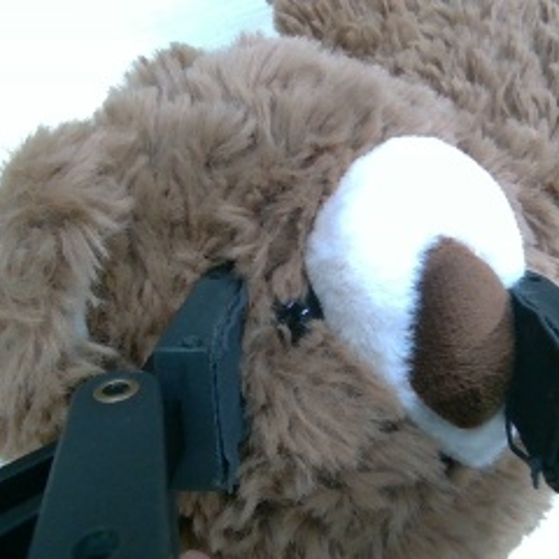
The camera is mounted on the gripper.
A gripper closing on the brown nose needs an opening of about 2cm.
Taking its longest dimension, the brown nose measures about 3cm.
